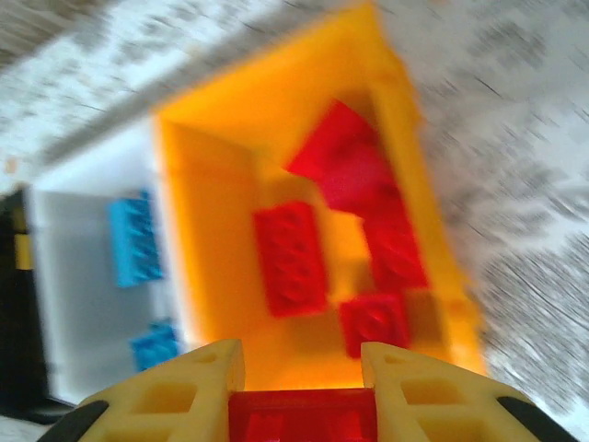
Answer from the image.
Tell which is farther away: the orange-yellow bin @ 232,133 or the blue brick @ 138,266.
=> the blue brick
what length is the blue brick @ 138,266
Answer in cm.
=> 6.0 cm
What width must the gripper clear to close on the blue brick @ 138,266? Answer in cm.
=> 2.9 cm
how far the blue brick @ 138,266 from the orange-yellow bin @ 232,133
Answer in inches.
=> 4.8 in
